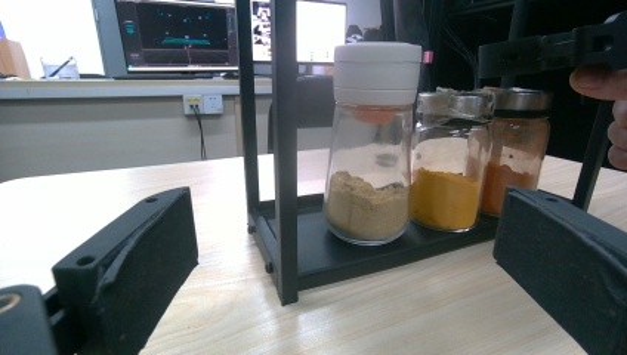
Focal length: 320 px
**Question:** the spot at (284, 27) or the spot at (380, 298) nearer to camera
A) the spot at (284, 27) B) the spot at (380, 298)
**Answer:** A)

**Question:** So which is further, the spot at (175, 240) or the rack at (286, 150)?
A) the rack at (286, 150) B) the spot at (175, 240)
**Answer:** A)

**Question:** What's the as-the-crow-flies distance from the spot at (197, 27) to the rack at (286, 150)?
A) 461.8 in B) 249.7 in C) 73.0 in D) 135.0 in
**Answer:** C)

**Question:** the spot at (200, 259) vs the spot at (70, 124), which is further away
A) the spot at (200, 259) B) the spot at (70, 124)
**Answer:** B)

